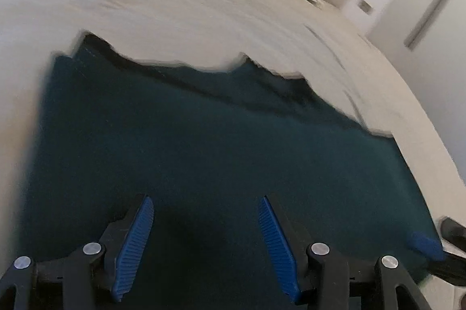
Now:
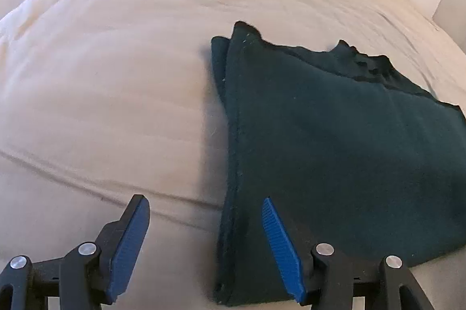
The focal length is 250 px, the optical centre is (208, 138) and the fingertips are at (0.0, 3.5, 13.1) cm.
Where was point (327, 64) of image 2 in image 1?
[214, 87]
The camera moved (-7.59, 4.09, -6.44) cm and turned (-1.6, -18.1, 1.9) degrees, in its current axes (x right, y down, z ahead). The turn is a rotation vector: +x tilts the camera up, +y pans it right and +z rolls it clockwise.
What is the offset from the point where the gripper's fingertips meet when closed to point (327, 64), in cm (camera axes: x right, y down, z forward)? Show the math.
Same point in image 1: (214, 87)
Lens distortion: too large to triangulate
Estimated depth ≈ 27.9 cm
Right of the camera ≈ 14.9 cm
Down from the camera ≈ -9.3 cm
Offset = (right, down, depth) − fingertips = (14.9, -9.3, 27.9) − (0.0, 3.5, 13.1) = (14.9, -12.8, 14.8) cm
Between the fingers? no
